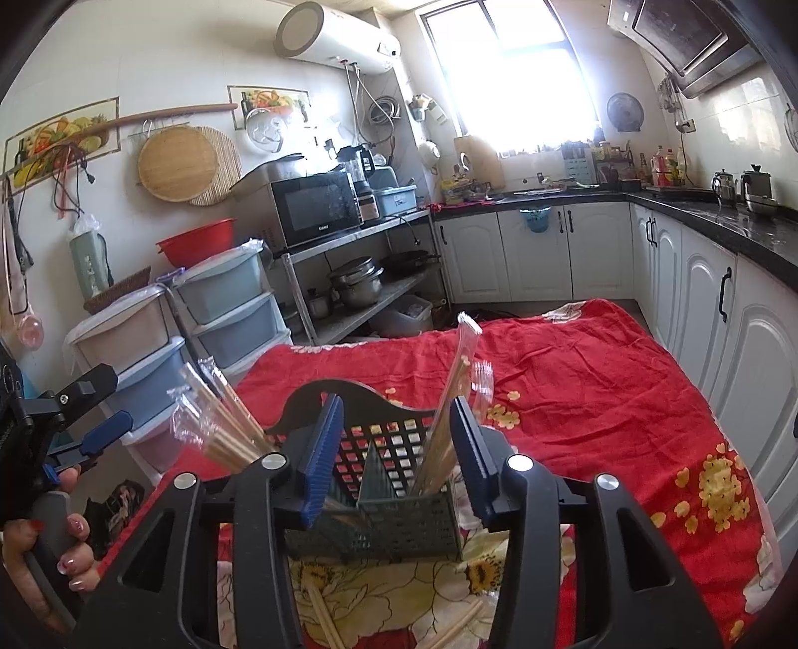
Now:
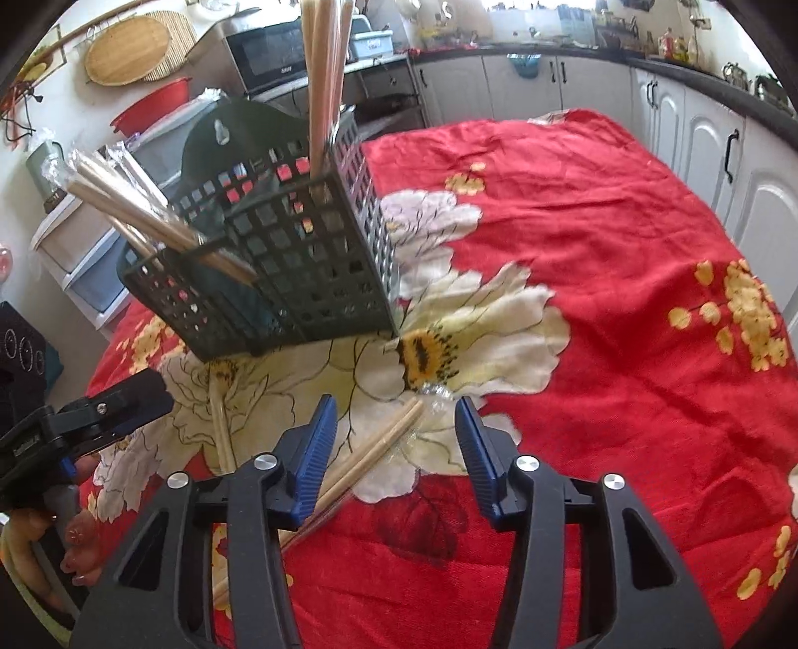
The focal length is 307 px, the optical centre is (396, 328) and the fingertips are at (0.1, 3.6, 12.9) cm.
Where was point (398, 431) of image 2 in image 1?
[467, 620]
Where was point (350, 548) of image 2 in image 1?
out of view
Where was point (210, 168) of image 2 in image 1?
[305, 415]
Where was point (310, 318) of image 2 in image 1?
[400, 548]
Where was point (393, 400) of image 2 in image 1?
[462, 600]
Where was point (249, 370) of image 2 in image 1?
[349, 578]
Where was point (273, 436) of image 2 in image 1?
[374, 624]
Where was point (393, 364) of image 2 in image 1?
[462, 580]
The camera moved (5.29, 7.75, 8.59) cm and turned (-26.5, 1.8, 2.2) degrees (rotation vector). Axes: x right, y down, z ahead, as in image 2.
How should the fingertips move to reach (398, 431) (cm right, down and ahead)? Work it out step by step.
Same point in image 1: (467, 620)
Lens distortion: too large to triangulate
Depth ≈ 14.1 cm
Right of the camera ≈ 0.1 cm
Down from the camera ≈ 4.9 cm
From the fingertips = (right, down, depth) − fingertips = (0.1, 4.9, 14.1) − (0.1, 3.6, 12.9) = (0.0, 1.3, 1.2) cm
Between the fingers? maybe
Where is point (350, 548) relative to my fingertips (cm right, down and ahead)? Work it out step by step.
Same point in image 1: out of view, so can't triangulate
Depth ≈ 11.0 cm
Right of the camera ≈ -2.0 cm
Down from the camera ≈ 9.8 cm
From the fingertips = (right, down, depth) − fingertips = (-2.0, 9.8, 11.0) − (0.1, 3.6, 12.9) = (-2.1, 6.2, -1.9) cm
Between the fingers? no
